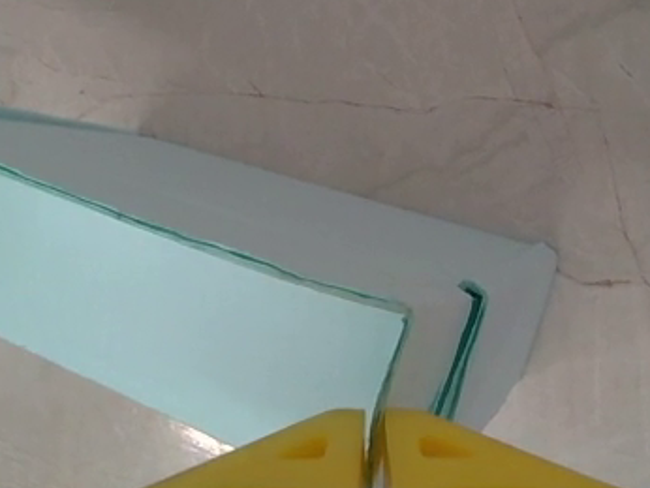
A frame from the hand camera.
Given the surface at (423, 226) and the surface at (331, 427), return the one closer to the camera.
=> The surface at (331, 427).
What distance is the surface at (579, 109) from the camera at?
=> Approx. 20.9 cm.
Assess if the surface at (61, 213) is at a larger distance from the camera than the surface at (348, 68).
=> No.
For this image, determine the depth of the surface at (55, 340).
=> Approx. 15.2 cm.
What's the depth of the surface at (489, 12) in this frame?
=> Approx. 21.9 cm.
